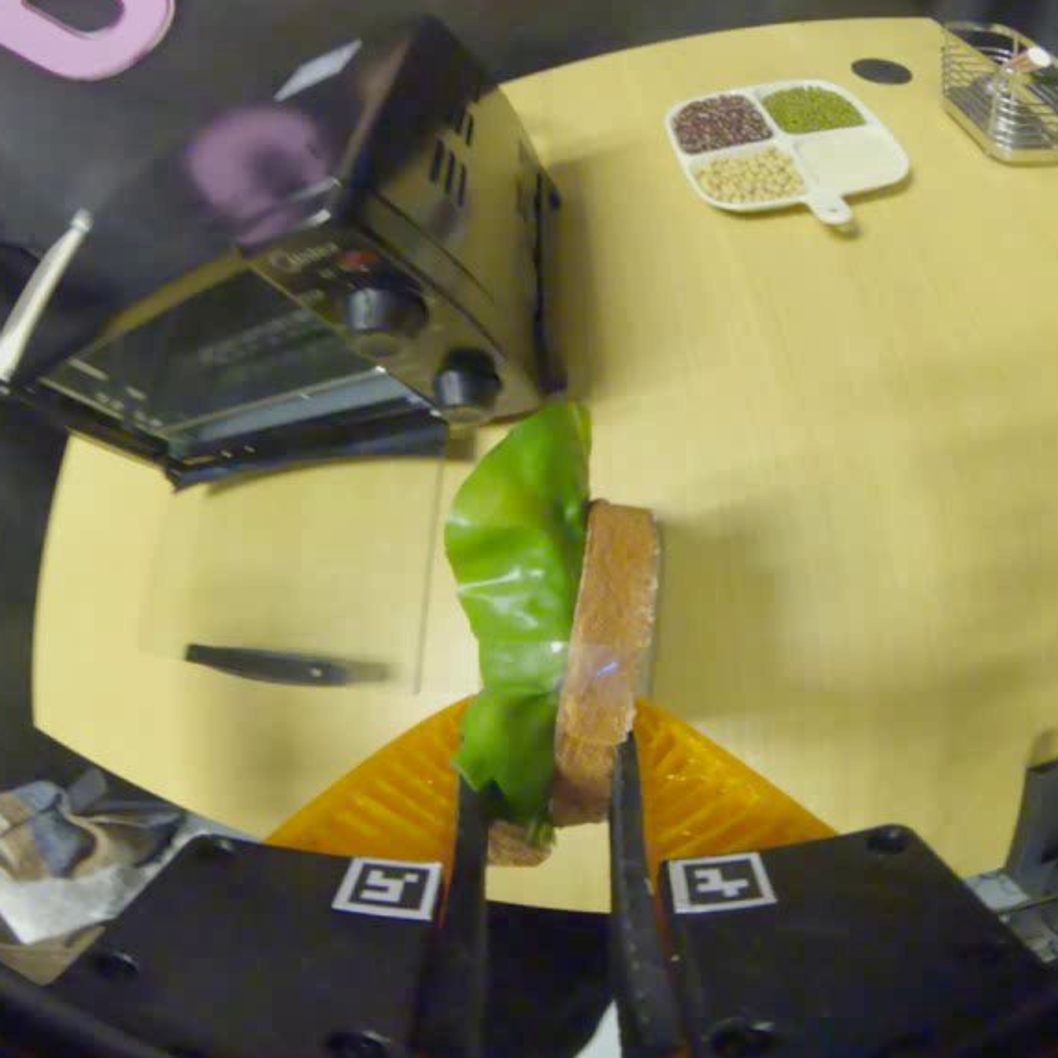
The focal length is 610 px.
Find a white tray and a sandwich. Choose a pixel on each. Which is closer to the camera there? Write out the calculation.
White tray: at (846, 159), depth: about 34.1 cm
Sandwich: at (566, 650), depth: about 11.6 cm
Compare the depths: 11.6 < 34.1
Answer: sandwich
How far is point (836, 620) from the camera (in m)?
0.265
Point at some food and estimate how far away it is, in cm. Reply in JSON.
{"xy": [748, 178], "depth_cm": 36.0}
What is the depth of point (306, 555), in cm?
38.9
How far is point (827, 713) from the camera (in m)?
0.249
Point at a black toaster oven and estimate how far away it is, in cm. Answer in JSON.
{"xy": [280, 313], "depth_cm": 25.5}
